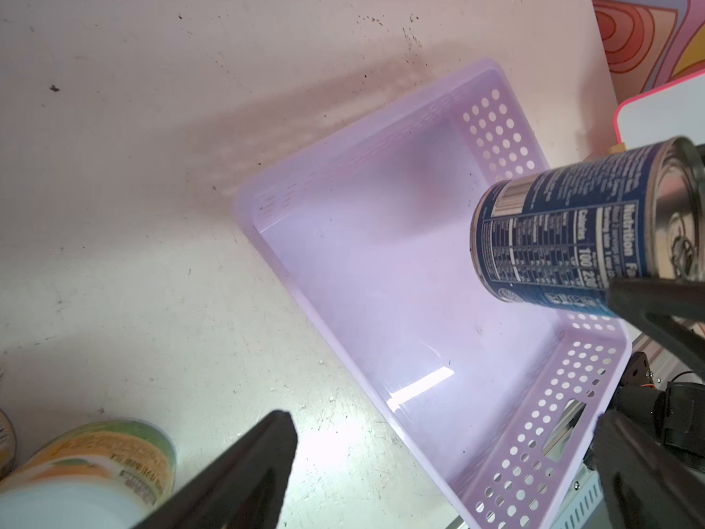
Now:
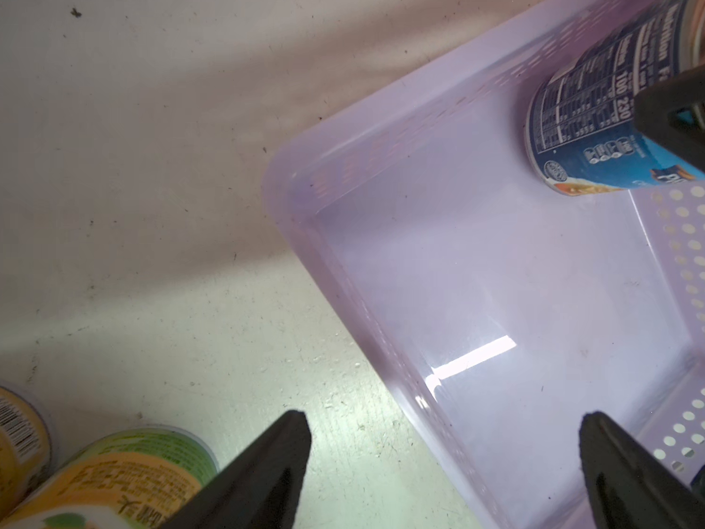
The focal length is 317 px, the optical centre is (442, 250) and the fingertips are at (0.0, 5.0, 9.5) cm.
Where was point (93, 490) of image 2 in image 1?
[83, 448]
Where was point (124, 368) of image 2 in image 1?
[89, 370]
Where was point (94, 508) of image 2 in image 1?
[90, 456]
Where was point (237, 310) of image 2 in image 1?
[192, 315]
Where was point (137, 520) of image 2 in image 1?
[125, 464]
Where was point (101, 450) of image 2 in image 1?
[73, 435]
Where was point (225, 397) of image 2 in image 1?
[182, 389]
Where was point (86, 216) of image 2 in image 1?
[61, 241]
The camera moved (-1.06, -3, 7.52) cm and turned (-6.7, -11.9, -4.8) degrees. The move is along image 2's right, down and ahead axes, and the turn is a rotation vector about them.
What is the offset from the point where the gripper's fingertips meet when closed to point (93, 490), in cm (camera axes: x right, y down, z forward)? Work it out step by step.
In image 1: (83, 448)
Lens distortion: small
Without the rotation = (83, 448) rotated by (6.7, 11.9, 4.8) degrees = (209, 350)
Shift in y = 350 - 490 = -140 px
Pixels from centre = 350 - 250 = 100 px
Depth = (focal length * move down - pixels from centre * move ahead) / shift = (317 * (-3) - 100 * 7.52) / (-140) = (-951 - 752) / (-140) = -1703 / (-140) = 12.2 cm
Right of the camera: about -13.4 cm
Down from the camera: about 8.7 cm
Offset = (right, down, depth) - fingertips = (-13.4, 8.7, 12.2) - (0.0, 5.0, 9.5) = (-13.4, 3.7, 2.7) cm
Would the fingertips close on that exact spot? no
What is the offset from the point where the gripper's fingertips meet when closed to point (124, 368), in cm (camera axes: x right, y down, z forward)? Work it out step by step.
In image 1: (89, 370)
Lens distortion: small
Without the rotation = (89, 370) rotated by (6.7, 11.9, 4.8) degrees = (212, 291)
Shift in x = 212 - 124 = 88 px
Pixels from centre = 212 - 442 = -230 px
Depth = (focal length * move right - pixels from centre * move ahead) / shift = (317 * (-1.06) - (-230) * 7.52) / 88 = (-336.02 - (-1729.6)) / 88 = 1393.58 / 88 = 15.8 cm
Right of the camera: about -15.9 cm
Down from the camera: about 5.5 cm
Offset = (right, down, depth) - fingertips = (-15.9, 5.5, 15.8) - (0.0, 5.0, 9.5) = (-15.9, 0.5, 6.3) cm
Would the fingertips close on that exact spot? no
